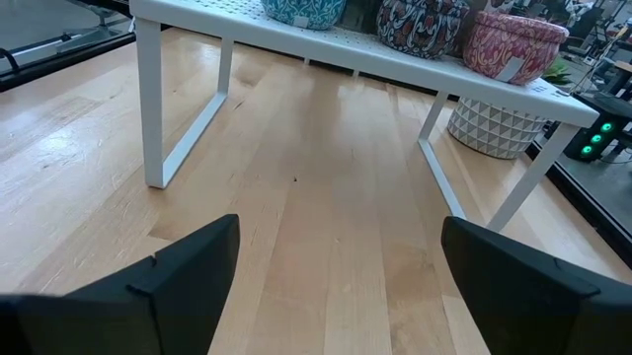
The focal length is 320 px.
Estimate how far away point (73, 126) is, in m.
0.325
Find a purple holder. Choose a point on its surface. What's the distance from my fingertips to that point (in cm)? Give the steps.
Where the fingertips would meet: pixel (345, 231), depth ≈ 10.9 cm
Purple holder: pixel (512, 47), depth ≈ 21.2 cm
Forward = object depth - fingertip depth = 21.2 - 10.9 = 10.3 cm
Right of the fingertips ≈ 12.2 cm
Down from the fingertips ≈ -10.5 cm
Total distance = sqrt(forward^2 + right^2 + down^2) = sqrt(10.3^2 + 12.2^2 + (-10.5)^2) = 19.1 cm
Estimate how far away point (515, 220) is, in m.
0.375
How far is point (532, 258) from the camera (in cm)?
7.3
